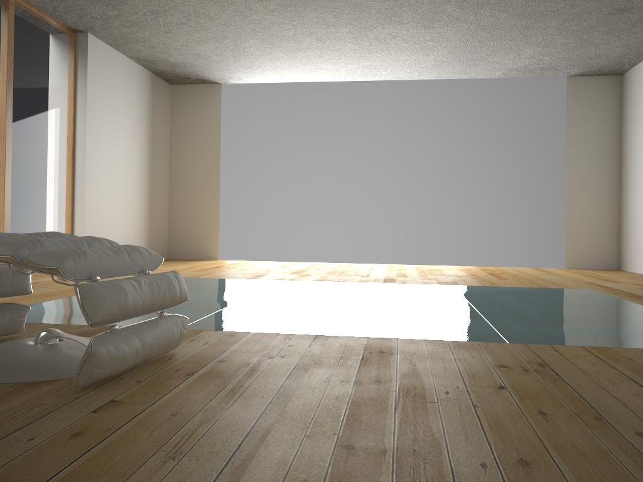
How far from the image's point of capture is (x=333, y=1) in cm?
486

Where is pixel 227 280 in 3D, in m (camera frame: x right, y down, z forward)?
(-0.81, 0.49, 4.79)

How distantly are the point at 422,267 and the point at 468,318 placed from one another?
13.3ft

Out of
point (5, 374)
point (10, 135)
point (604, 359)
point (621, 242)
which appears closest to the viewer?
point (5, 374)

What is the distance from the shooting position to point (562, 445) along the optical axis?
122 centimetres

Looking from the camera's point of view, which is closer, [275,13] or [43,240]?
[43,240]

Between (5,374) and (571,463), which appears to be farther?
(5,374)

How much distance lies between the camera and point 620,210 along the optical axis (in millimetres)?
6969

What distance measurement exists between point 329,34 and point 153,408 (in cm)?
494

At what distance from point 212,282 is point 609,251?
513 centimetres

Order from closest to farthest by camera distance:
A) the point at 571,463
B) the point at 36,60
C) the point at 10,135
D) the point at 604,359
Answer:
the point at 571,463 < the point at 604,359 < the point at 10,135 < the point at 36,60

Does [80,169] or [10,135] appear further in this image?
[80,169]

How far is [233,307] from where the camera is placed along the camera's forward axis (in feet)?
10.5

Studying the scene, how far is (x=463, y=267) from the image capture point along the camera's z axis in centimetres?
696

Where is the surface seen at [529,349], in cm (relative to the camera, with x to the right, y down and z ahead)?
(82, 49, 220)

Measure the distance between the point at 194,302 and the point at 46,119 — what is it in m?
3.04

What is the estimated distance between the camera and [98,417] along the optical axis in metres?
1.34

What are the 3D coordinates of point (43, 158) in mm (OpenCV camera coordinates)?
(-2640, -625, 5277)

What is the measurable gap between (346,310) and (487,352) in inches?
44.3

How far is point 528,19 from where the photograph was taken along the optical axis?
521 centimetres

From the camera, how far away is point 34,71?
16.9ft

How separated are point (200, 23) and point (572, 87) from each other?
185 inches

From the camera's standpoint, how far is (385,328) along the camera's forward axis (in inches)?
103
